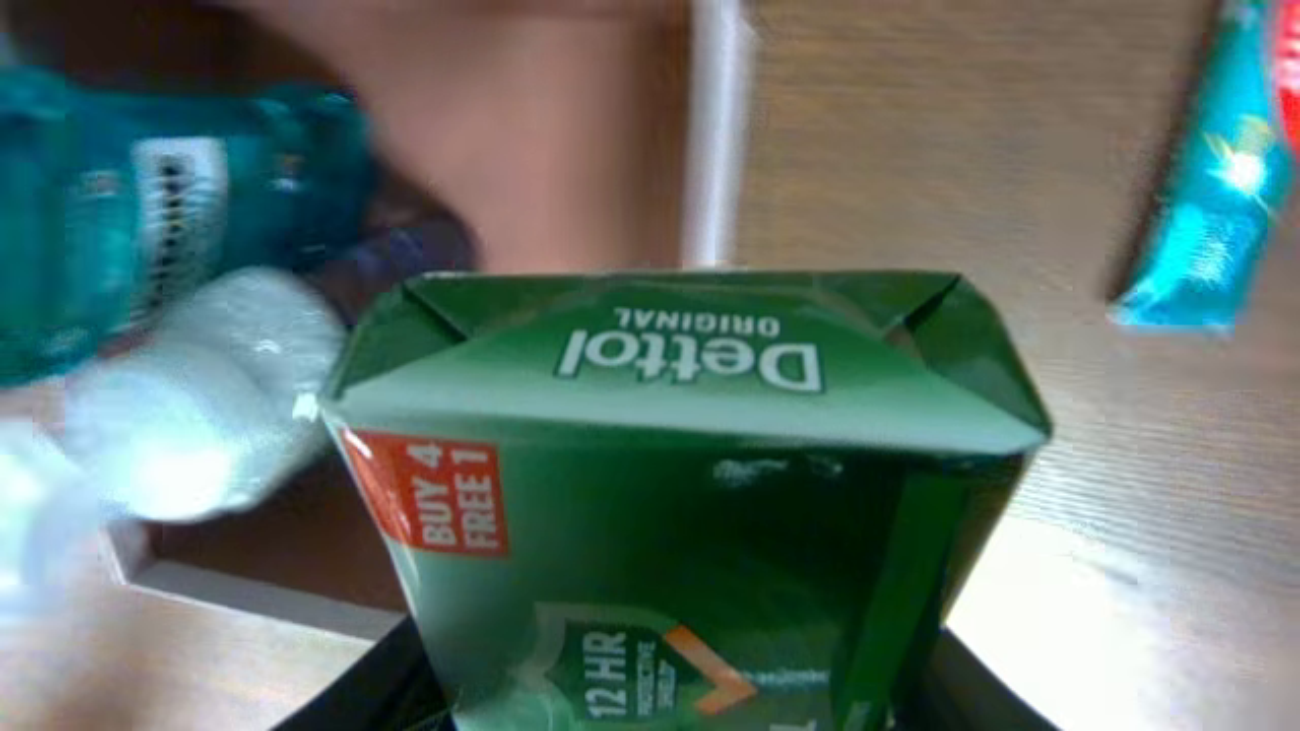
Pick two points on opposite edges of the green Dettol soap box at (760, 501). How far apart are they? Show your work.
Real size: about 5.0 cm
Edges: (371, 505), (1005, 499)
Apparent size = sqrt((1005 - 371)^2 + (505 - 499)^2) = 634 px
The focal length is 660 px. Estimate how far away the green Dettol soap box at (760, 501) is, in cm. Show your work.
Distance from the camera = focal length * real size / apparent size = 660 * 5.0 / 634 = 5.2 cm
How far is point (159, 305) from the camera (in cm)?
18.3
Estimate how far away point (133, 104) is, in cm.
16.2
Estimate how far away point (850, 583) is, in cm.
5.4
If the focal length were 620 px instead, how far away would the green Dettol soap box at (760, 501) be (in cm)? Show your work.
Distance from the camera = focal length * real size / apparent size = 620 * 5.0 / 634 = 4.9 cm
